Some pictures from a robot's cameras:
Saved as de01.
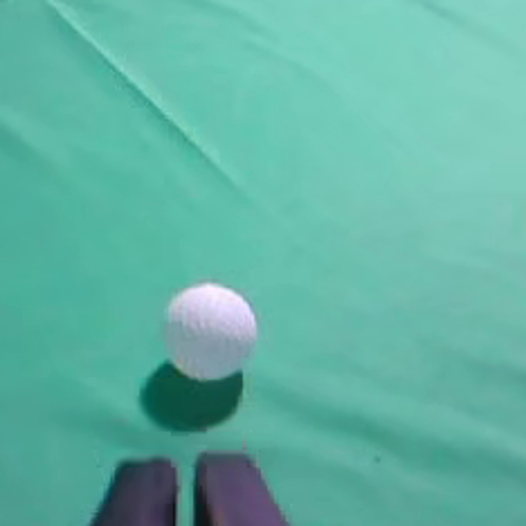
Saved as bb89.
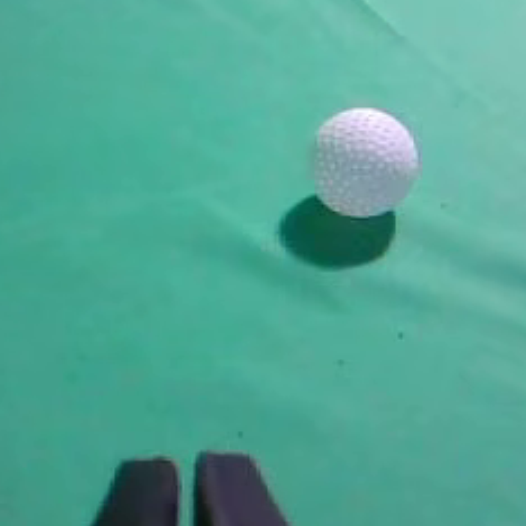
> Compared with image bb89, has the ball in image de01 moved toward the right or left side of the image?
left
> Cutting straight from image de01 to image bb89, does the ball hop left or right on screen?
right
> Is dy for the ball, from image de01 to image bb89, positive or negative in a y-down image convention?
negative
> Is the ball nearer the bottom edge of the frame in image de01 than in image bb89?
yes
